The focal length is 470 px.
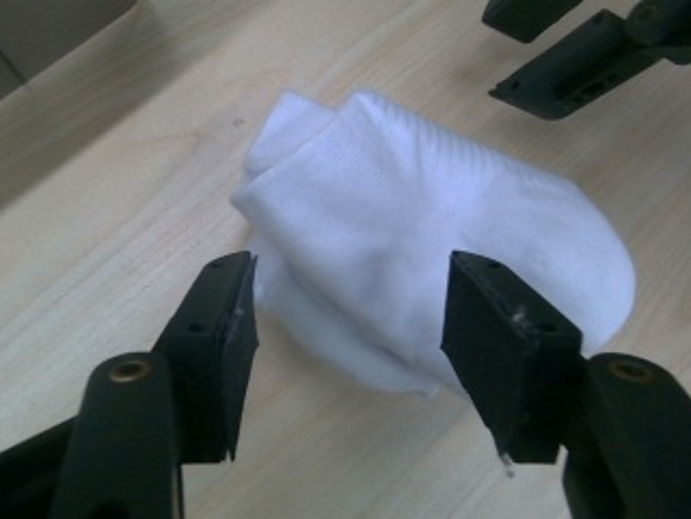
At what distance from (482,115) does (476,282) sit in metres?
0.127

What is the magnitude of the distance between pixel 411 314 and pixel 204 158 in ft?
0.317

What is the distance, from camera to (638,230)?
0.633ft

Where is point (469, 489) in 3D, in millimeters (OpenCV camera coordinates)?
(41, 76, 159)

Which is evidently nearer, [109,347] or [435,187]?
[435,187]

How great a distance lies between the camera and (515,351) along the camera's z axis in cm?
6.8

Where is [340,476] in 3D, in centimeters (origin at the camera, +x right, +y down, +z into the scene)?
(-0.2, 7.0, 15.0)

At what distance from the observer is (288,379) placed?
0.497 ft

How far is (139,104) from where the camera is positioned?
156mm

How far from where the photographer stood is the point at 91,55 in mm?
155

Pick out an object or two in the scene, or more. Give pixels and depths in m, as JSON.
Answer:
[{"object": "folded white sock", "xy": [430, 249], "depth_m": 0.101}]

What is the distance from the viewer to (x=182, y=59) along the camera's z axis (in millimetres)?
162

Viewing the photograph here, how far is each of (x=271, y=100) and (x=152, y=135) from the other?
0.044 m

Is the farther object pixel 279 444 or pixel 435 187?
pixel 279 444

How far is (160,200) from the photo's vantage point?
0.152 m

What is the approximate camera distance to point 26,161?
0.144 meters

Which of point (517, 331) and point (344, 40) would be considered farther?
point (344, 40)

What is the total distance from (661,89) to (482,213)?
0.523 feet
